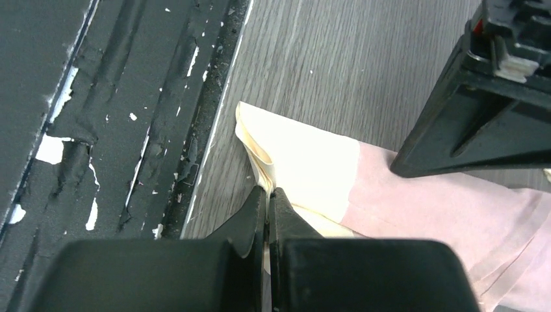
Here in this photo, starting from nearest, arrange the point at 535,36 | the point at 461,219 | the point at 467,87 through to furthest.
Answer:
1. the point at 535,36
2. the point at 467,87
3. the point at 461,219

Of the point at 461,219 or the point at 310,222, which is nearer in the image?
the point at 310,222

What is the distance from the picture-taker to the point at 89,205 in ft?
0.415

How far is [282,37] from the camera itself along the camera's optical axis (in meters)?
0.169

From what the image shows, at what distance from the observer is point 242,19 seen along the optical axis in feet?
0.529

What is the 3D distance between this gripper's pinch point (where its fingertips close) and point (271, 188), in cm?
0.8

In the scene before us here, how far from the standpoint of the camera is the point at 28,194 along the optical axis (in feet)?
0.389

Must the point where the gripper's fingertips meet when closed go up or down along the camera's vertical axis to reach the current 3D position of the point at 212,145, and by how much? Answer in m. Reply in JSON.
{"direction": "up", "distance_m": 0.026}

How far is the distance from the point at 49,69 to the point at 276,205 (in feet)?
0.385

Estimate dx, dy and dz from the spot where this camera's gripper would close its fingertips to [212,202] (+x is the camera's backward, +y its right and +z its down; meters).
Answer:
(0.003, -0.028, 0.004)

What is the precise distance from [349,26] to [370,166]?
95 millimetres

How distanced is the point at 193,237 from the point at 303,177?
0.227 ft

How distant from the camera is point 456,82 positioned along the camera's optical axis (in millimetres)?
112

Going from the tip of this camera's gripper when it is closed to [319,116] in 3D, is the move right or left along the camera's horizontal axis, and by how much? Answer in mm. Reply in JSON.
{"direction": "right", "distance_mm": 32}

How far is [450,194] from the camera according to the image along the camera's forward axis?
0.640ft

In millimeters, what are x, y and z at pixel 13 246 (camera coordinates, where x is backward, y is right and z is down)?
(-115, -107, 36)

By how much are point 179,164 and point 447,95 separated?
127 mm

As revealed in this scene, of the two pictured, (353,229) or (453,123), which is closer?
(453,123)

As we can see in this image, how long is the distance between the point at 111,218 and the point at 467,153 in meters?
0.176

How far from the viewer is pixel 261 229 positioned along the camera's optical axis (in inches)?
3.50

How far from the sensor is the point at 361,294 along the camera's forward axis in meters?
0.031

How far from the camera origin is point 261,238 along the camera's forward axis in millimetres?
89

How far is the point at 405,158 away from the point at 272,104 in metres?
0.083

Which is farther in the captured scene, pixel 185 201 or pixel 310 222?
pixel 310 222

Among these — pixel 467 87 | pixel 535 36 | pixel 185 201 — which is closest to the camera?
pixel 535 36

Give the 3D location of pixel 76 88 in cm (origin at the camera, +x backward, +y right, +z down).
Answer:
(-12.8, -9.0, -3.3)

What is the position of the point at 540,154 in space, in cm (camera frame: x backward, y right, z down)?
(-12.4, 12.0, -0.2)
